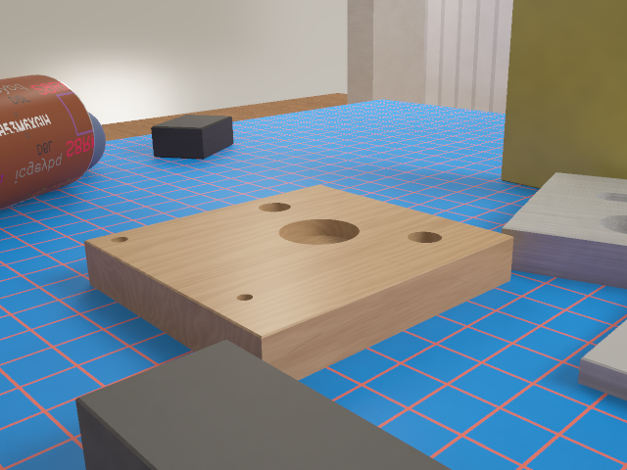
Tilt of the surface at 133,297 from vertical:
0 deg
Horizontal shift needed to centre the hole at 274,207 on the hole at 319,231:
1.6 inches
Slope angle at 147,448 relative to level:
0 deg
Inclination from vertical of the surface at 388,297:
0 deg
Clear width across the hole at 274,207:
0.6 inches
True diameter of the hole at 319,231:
1.3 inches
